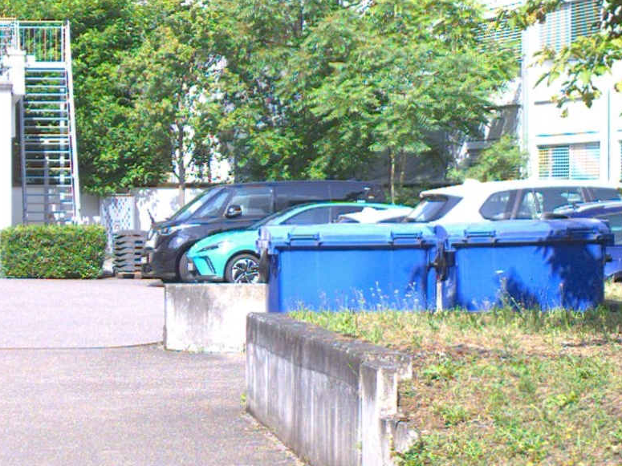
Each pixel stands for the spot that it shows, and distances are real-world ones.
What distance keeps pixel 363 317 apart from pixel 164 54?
4396cm

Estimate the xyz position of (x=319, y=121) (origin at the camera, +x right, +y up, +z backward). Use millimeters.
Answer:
(199, 2536, -62919)

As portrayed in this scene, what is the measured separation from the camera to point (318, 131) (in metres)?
63.2

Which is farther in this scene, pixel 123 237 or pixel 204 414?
pixel 123 237

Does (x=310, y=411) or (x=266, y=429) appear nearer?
(x=310, y=411)

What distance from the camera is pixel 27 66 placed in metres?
64.0

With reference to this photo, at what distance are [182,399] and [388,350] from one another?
6.08 metres

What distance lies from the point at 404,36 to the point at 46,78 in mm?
10196

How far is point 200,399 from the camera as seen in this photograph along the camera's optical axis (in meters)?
21.7

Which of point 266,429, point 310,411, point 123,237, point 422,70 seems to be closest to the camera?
point 310,411

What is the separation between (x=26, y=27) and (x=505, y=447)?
53.6 metres

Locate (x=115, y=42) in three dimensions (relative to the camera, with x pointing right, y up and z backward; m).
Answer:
(-4.75, 4.63, -67.07)

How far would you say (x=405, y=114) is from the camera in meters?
60.6

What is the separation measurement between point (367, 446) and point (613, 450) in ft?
6.06

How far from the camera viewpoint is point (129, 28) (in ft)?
221

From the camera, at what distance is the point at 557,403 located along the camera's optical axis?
14110 mm

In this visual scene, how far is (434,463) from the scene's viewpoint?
13596mm

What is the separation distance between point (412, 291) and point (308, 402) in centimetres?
314

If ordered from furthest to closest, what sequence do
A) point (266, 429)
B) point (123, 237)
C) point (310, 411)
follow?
point (123, 237) → point (266, 429) → point (310, 411)

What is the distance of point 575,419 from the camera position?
45.2 feet

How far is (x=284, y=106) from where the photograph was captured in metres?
63.8

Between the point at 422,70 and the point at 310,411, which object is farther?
the point at 422,70

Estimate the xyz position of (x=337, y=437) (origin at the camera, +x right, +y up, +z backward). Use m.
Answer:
(0.15, -1.18, -16.02)
